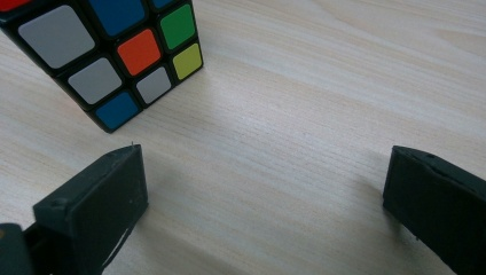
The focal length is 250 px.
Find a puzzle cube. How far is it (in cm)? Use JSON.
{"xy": [109, 52], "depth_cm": 8.4}
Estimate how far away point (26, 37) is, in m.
0.06
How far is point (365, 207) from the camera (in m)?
0.10
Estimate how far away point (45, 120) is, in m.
0.11
